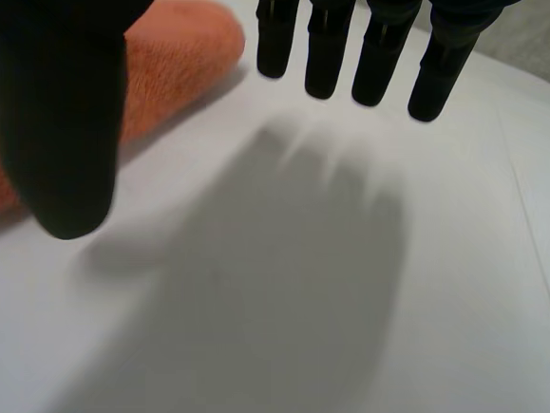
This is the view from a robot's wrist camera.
How far off is point [254, 290] from point [425, 290]? Use cm. Point [254, 290] lies at a distance from point [425, 290] of about 7.5cm.
How far off is point [230, 133] from point [293, 193]? Use cm. Point [230, 133] lies at a distance from point [293, 193] of about 5.1cm.
How far off is point [142, 341] from point [410, 287]? Use cm. Point [142, 341] lies at a distance from point [410, 287] of about 10.9cm.
Does point [194, 301] lie beyond 6cm of the camera? Yep.
